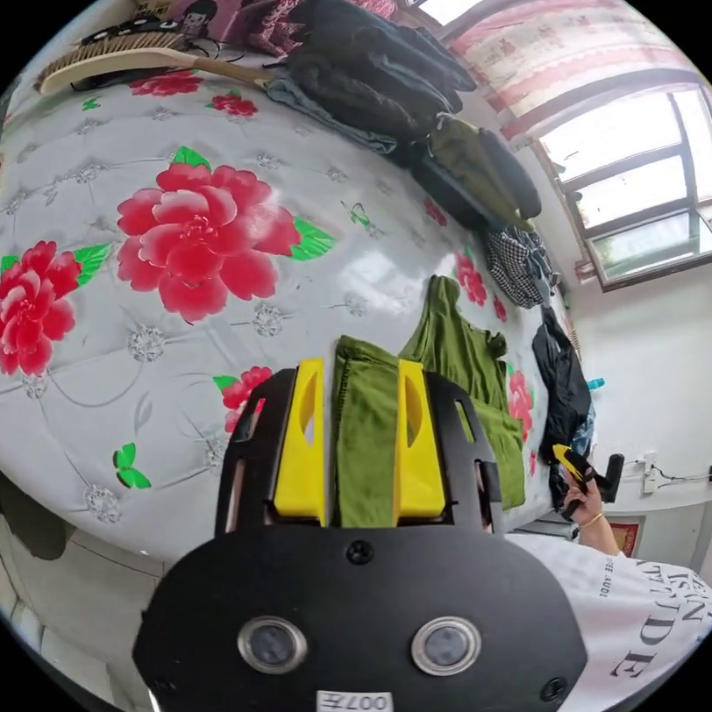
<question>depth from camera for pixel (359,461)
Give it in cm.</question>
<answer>27.1 cm</answer>
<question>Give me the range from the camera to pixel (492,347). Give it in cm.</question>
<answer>52.4 cm</answer>
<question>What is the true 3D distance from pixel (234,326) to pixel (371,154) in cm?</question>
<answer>50.1 cm</answer>
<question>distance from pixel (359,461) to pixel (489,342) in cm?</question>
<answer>43.1 cm</answer>
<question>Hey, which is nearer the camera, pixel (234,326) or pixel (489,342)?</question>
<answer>Pixel (234,326)</answer>
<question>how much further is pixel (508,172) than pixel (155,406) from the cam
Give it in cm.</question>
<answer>23.9 cm</answer>
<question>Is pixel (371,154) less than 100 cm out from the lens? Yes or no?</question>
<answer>Yes</answer>
